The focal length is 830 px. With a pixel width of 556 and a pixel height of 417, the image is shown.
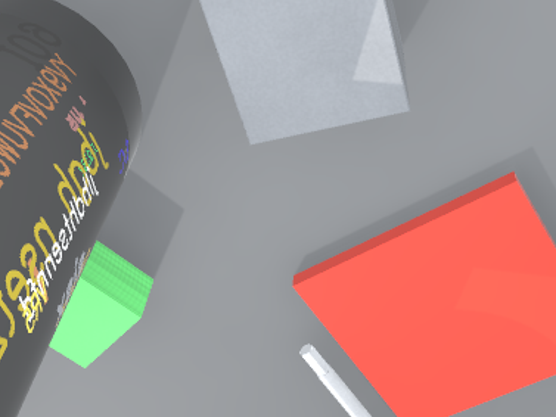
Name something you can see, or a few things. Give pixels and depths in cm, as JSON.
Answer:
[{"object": "block", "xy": [101, 305], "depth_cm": 23.4}, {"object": "tile", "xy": [456, 305], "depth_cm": 24.0}]

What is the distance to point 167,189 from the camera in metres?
0.231

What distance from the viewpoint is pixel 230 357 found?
265 millimetres

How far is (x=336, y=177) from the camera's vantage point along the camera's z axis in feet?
0.737

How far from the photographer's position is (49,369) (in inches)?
10.77

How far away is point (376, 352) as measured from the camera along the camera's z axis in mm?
252
